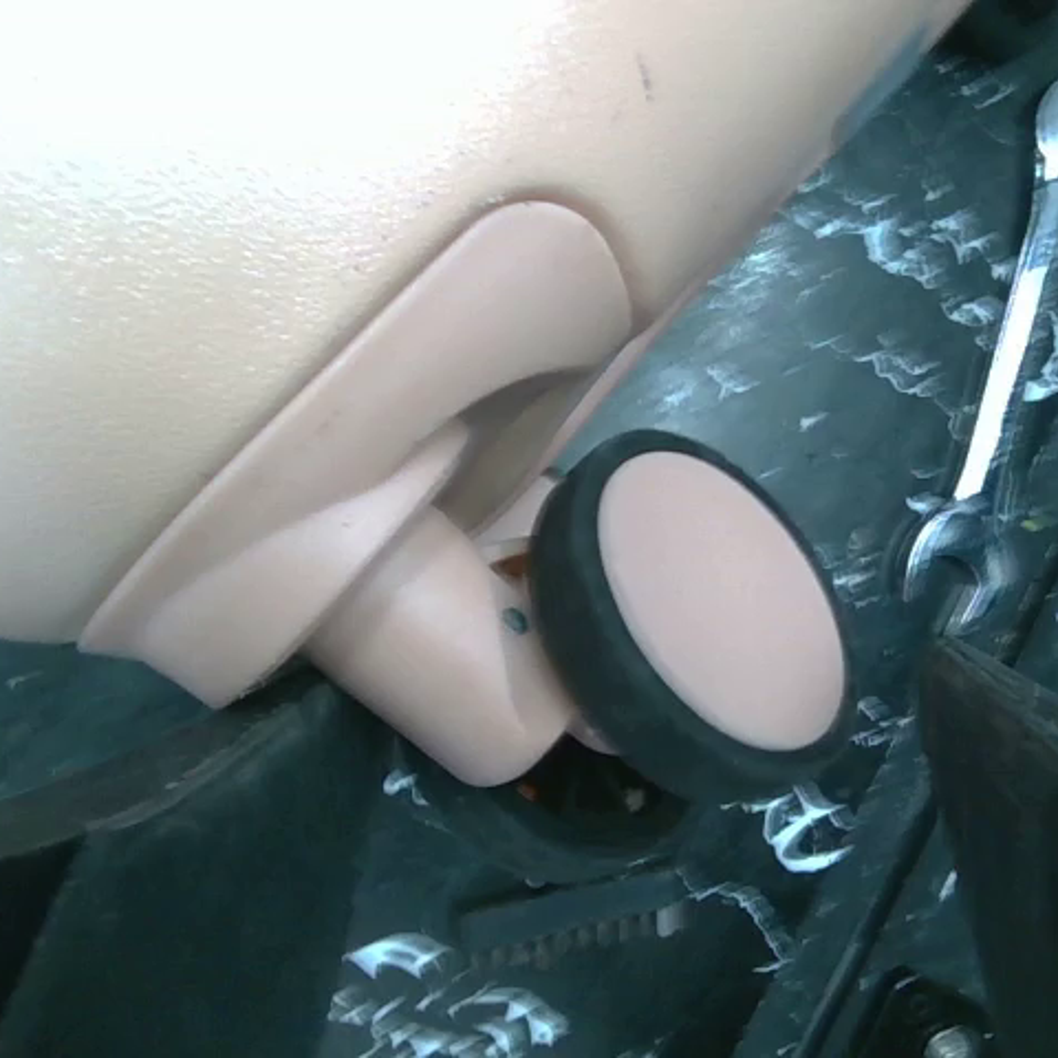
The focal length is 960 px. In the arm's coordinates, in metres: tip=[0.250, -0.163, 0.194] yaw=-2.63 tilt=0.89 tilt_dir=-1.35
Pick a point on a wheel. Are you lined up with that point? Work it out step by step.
Wheel: at (686, 611)
Spot straight below the gripper: (657, 651)
Error right in the picture ≈ -0.007 m (measured parallel to the ground, though from here the point appears right of the landing spot)
Error up in the picture ≈ 0.010 m
Picture right, in the arm's axes = (cos(yaw), sin(yaw)) = (cos(-2.63), sin(-2.63)) = (-0.872, -0.490)
Picture up, in the arm's axes = (-sin(yaw), cos(yaw)) = (0.490, -0.872)
Move = error right · picture right + error up · picture up = -0.007 · (-0.872, -0.490) + 0.010 · (0.490, -0.872) = (0.011, -0.005) m
Goal = tip + move = (0.250, -0.163) + (0.011, -0.005) = (0.261, -0.168) m
Distance to move = √(0.011² + (-0.005)²) = 0.012 m
Lined up (within 0.02 m)? 0.012 < 0.02, so yes
